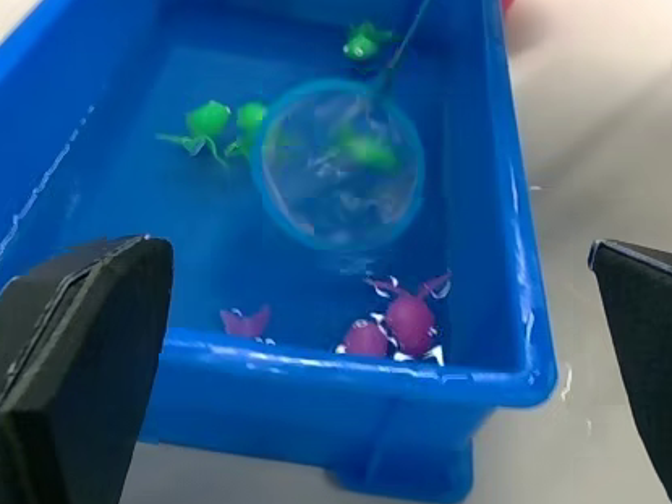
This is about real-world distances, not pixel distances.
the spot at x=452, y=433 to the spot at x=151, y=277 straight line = 125 mm
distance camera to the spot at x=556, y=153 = 356 mm
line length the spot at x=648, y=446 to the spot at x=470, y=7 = 268 mm
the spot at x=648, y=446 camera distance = 83 mm
